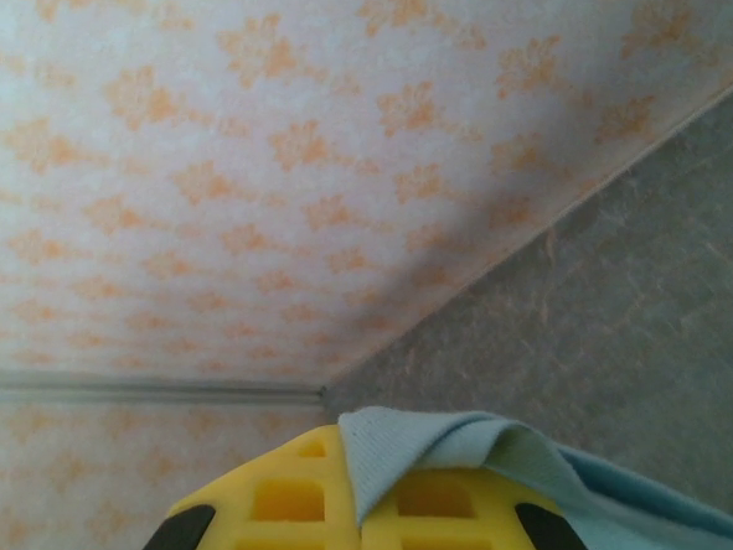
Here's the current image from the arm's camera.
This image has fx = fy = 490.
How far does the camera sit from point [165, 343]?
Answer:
about 0.691 metres
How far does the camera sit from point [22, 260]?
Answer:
about 0.477 metres
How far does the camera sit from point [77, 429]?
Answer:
about 0.729 metres
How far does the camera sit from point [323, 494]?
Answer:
about 0.069 metres
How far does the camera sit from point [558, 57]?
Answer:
about 0.357 metres
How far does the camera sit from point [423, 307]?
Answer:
about 0.675 metres
